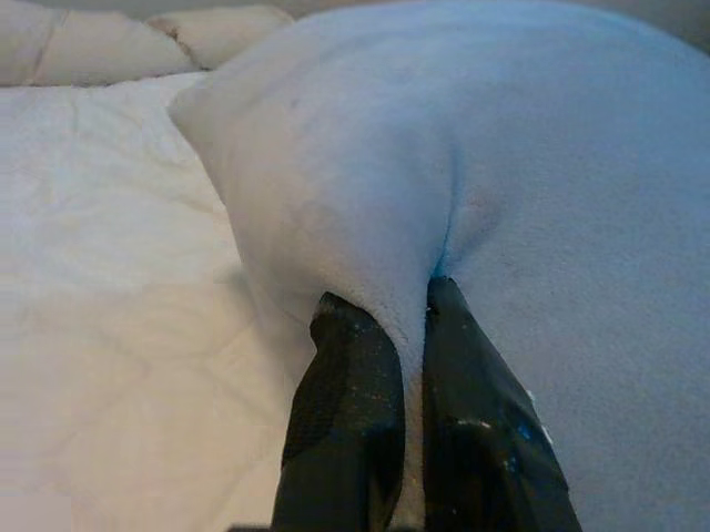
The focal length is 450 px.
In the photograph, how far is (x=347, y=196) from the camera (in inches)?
3.30

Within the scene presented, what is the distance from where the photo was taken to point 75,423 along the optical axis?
12.02 inches

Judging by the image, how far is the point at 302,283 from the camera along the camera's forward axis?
91 millimetres

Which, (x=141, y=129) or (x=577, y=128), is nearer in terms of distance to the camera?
(x=577, y=128)

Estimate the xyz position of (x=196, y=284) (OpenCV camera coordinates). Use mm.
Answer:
(-148, 14, 418)

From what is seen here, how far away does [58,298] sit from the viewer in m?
0.403

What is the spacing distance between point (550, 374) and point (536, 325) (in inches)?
0.41

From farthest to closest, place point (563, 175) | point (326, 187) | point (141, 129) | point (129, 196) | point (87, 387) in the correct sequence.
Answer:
point (141, 129)
point (129, 196)
point (87, 387)
point (563, 175)
point (326, 187)

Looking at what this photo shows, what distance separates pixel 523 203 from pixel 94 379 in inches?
13.35

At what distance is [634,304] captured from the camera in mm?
99

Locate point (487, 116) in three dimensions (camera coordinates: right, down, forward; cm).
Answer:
(3.2, -3.8, 11.2)

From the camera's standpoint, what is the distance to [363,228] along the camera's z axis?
79 mm

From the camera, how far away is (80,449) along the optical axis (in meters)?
0.292

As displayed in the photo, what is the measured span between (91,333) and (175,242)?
131 mm

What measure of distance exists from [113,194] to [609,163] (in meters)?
0.566

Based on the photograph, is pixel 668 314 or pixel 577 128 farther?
pixel 577 128

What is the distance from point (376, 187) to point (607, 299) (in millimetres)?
57

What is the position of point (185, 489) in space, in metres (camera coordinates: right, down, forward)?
(-0.103, 0.132, 0.272)

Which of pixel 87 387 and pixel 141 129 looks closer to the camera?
pixel 87 387

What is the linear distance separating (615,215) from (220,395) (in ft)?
0.939

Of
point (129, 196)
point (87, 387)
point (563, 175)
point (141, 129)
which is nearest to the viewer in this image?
point (563, 175)

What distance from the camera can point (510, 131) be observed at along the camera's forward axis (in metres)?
0.113

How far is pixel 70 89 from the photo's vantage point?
33.53 inches
